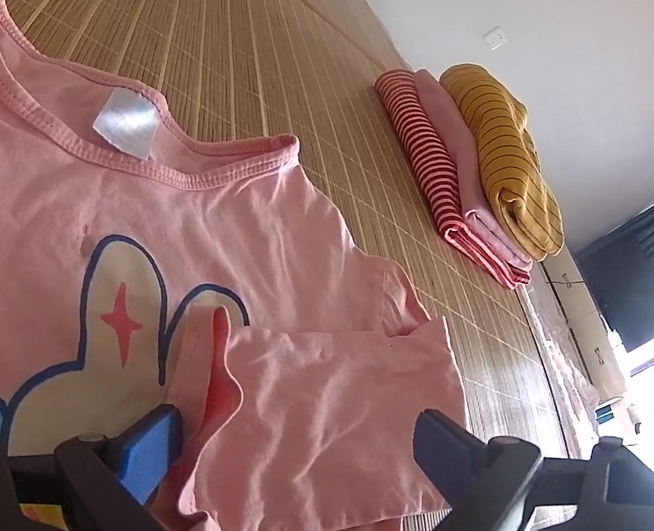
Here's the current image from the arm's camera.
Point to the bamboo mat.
(x=238, y=30)
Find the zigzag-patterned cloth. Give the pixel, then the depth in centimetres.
I don't see the zigzag-patterned cloth anywhere in the frame.
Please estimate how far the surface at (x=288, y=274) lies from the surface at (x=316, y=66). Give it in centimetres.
roughly 31.6cm
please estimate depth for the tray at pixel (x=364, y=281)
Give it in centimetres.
I don't see the tray anywhere in the frame.
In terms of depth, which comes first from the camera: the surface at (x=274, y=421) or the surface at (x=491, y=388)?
The surface at (x=274, y=421) is the nearer one.
